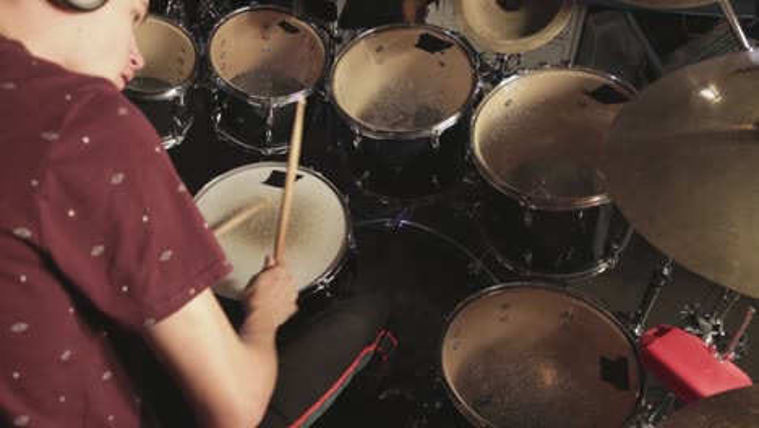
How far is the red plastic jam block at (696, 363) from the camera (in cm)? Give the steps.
Endpoints: (641, 336), (752, 383)
True size ≈ 22.9 cm
Size in the image = √((752 − 641)² + (383 − 336)²) = 121 px
Focal length ≈ 730 px
Distance from the camera = focal length × true size / size in the image = 730 × 22.9 / 121 = 138.2 cm
